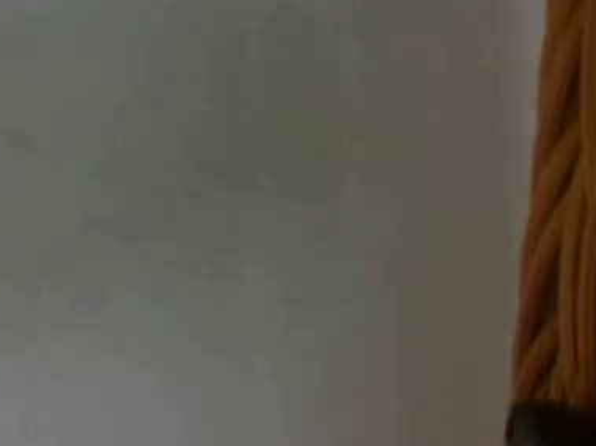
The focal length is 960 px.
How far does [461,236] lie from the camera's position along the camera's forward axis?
0.206m

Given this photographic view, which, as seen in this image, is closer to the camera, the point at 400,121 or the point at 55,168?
the point at 55,168

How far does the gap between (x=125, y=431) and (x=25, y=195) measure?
1.78 inches

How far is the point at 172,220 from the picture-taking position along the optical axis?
16.8 centimetres

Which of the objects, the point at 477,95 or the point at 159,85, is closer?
the point at 159,85

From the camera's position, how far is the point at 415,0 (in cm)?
19.3

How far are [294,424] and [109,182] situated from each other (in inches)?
2.42

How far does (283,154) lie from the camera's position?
180 millimetres

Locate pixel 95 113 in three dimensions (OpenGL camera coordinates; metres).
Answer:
(-0.034, 0.018, -0.158)

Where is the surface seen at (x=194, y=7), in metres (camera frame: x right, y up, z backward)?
(-0.018, 0.038, -0.166)

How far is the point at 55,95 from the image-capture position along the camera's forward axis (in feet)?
0.507

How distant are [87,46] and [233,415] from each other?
0.238ft

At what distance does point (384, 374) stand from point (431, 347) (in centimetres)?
1.3

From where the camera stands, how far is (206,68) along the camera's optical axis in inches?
6.63

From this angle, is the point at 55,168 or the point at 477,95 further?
the point at 477,95

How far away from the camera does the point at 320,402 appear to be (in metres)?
0.190

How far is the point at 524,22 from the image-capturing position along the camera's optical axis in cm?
20.7

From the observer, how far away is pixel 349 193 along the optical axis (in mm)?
189

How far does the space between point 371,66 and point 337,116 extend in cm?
1.3

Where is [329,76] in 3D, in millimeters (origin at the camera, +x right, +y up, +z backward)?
(6, 28, -184)
